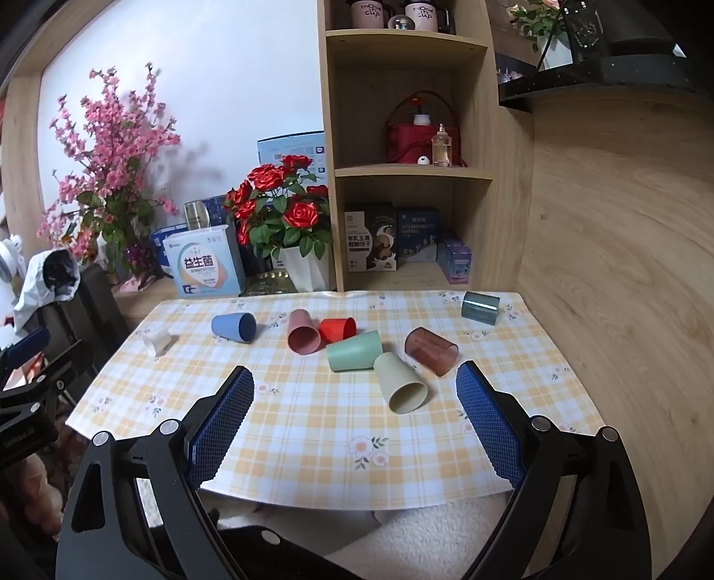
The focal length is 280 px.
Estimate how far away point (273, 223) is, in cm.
63.8
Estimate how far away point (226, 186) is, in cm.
98.9
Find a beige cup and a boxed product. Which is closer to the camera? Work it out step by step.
Beige cup: pixel (392, 371), depth ≈ 45.2 cm
Boxed product: pixel (370, 226), depth ≈ 90.1 cm
Depths: 45.2 < 90.1
Closer to the camera: beige cup
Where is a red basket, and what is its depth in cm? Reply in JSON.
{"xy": [407, 142], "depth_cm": 74.8}
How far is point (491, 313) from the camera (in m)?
0.62
